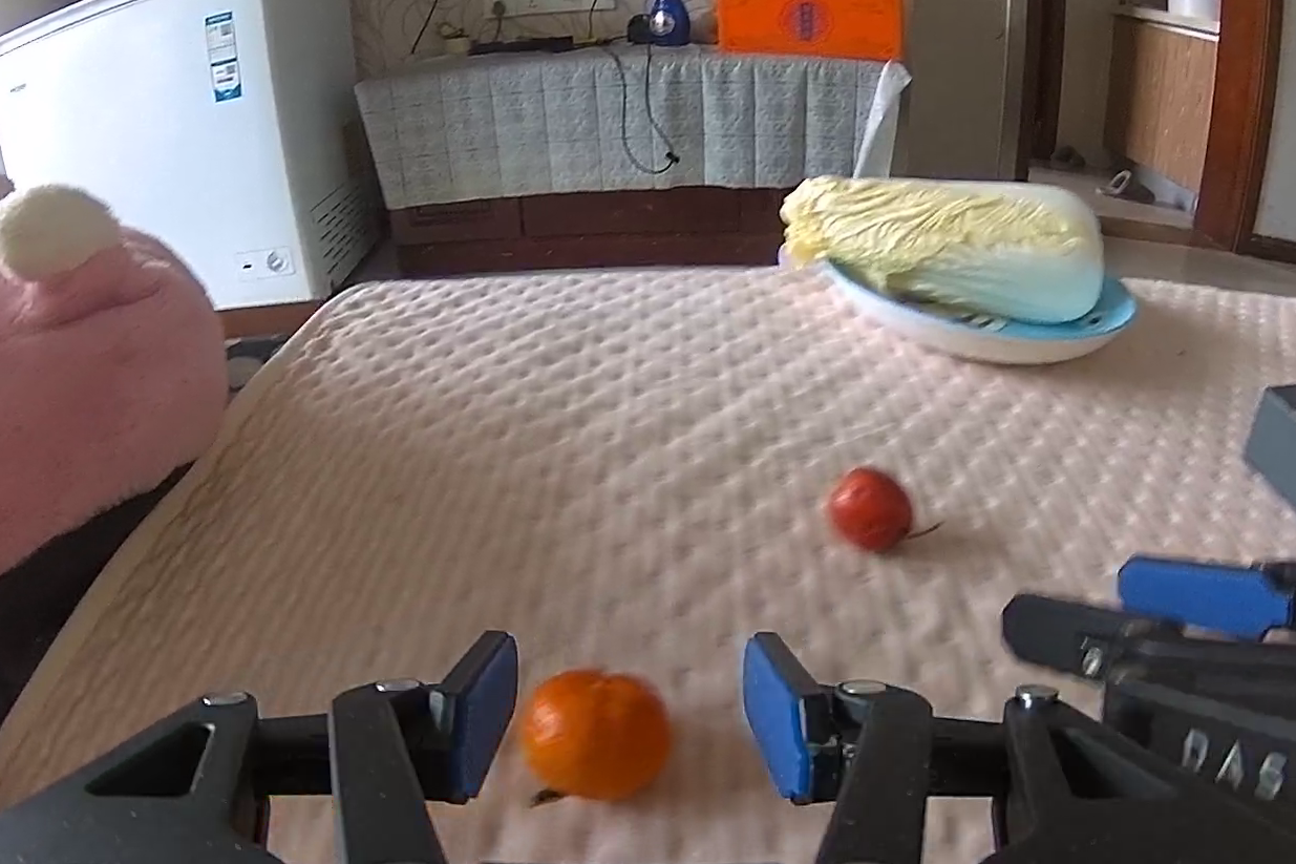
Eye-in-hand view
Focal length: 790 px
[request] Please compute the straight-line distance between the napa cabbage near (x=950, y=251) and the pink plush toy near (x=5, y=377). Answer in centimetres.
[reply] Estimated: 47.4cm.
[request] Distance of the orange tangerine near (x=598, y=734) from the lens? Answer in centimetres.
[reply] About 19.1cm.
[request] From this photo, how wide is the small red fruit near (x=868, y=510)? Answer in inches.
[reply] Close to 1.2in.
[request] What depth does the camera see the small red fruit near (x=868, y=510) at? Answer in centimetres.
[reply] Somewhere near 27.3cm.
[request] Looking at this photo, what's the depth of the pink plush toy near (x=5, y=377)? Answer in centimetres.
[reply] It's 23.7cm away.
